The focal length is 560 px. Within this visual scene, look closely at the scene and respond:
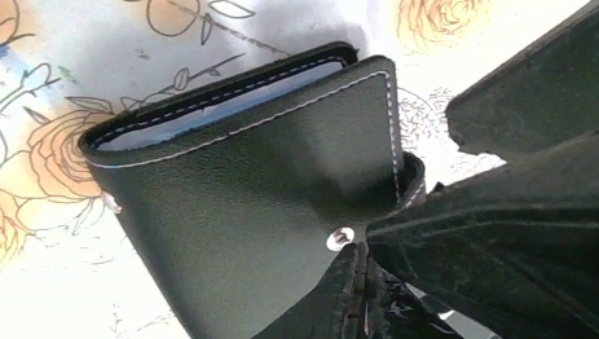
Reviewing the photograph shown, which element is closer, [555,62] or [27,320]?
[555,62]

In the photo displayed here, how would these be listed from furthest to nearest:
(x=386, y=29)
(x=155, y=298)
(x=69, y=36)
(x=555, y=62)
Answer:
(x=155, y=298)
(x=386, y=29)
(x=69, y=36)
(x=555, y=62)

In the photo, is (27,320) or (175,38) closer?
(175,38)

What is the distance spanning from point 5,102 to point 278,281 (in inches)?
3.28

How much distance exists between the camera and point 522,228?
2.95 inches

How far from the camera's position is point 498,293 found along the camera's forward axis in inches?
3.62

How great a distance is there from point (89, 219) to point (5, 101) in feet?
0.125

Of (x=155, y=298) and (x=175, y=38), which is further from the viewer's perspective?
(x=155, y=298)

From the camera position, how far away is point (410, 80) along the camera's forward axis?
0.539 feet

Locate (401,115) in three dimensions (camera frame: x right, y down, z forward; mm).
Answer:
(32, -17, 170)

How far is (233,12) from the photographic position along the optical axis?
0.136m

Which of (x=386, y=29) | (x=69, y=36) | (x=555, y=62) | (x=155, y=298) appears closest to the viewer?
(x=555, y=62)

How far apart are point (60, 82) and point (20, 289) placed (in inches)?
2.52

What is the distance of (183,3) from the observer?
131mm

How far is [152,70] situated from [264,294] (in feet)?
0.237

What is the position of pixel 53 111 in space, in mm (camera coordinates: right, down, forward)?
(-56, -13, 137)

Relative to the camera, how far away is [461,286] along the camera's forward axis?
99 mm

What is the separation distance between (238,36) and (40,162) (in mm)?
56

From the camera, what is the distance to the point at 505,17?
0.162 meters

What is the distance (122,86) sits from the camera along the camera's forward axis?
0.138 meters

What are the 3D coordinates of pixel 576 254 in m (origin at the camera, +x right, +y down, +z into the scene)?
(0.039, 0.012, 0.074)

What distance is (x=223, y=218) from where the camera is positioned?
14.7 cm

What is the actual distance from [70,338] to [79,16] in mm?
102
